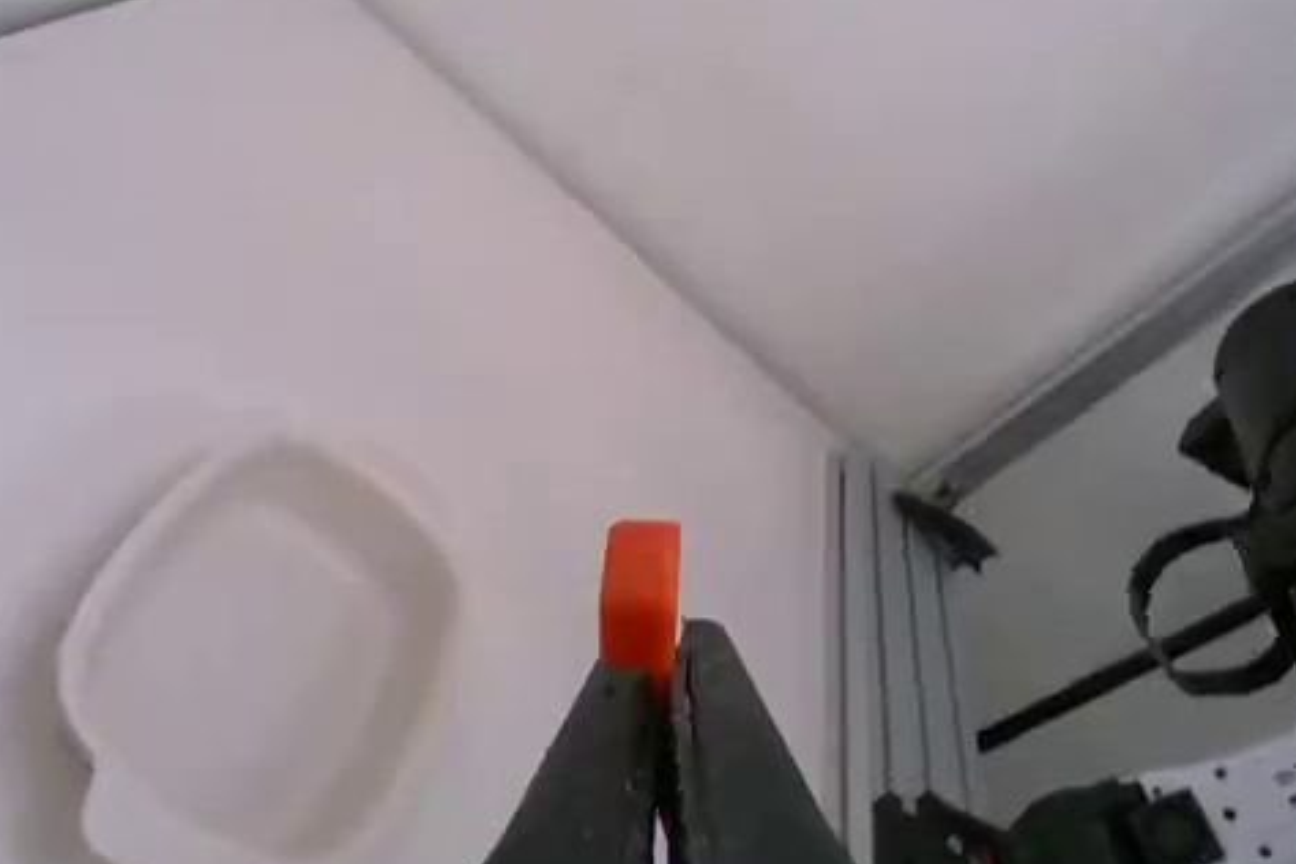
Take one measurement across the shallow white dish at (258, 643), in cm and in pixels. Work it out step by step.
Actual size: about 14.7 cm
Edges: (104, 565), (405, 769)
Size in the image = sqrt((405 - 104)^2 + (769 - 565)^2) = 364 px
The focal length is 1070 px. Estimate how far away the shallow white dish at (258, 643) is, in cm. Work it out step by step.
Depth = focal length * actual size / size in the image = 1070 * 14.7 / 364 = 43.2 cm
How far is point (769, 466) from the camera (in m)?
0.925
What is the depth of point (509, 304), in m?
0.806
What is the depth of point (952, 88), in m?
0.910
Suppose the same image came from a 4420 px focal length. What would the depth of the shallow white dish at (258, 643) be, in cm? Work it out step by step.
Depth = focal length * actual size / size in the image = 4420 * 14.7 / 364 = 178.5 cm
